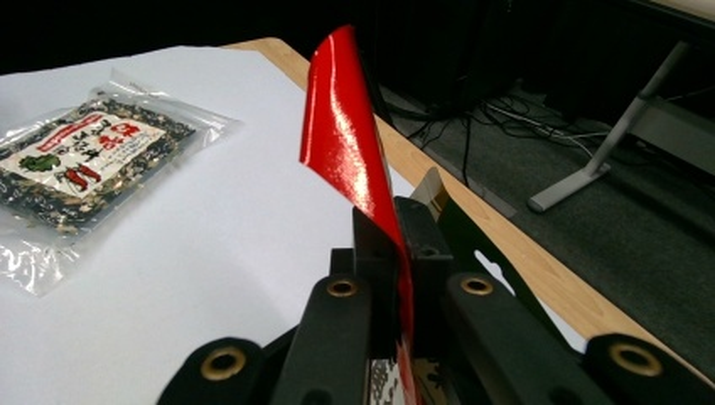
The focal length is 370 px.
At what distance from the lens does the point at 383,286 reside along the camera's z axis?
7.8 centimetres

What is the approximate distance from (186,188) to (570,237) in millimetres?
1361

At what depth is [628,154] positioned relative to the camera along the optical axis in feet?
5.678

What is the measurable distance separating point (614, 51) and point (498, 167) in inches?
29.56

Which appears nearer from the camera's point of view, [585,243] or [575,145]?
[585,243]

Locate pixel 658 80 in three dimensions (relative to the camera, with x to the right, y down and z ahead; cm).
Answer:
(100.1, -40.6, 120.7)

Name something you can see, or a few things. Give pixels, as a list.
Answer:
- thin red film (351, 159)

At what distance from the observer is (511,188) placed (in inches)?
58.66

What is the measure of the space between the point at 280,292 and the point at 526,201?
1.348 meters

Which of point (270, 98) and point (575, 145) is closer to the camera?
point (270, 98)

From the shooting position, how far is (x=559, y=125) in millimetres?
1834

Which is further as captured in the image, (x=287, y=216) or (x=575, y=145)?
(x=575, y=145)

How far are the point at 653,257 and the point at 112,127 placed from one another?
1639 mm

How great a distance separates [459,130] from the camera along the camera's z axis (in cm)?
172.5

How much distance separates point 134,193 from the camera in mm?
361

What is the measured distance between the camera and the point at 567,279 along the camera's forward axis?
375mm

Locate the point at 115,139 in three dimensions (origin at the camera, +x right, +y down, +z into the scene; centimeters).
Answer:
(-26.6, -7.0, 40.2)

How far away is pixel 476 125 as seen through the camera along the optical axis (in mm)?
1774
